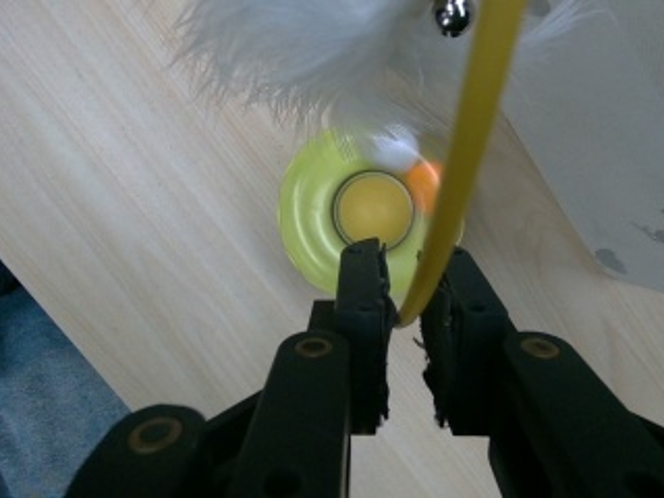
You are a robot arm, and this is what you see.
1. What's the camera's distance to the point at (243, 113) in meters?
Maybe 0.248 metres.
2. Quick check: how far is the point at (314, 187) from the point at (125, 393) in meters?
Roughly 0.171 metres in a straight line.
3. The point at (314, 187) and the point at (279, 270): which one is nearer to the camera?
Going with the point at (314, 187).
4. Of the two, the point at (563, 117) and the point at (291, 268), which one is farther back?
The farther one is the point at (291, 268).
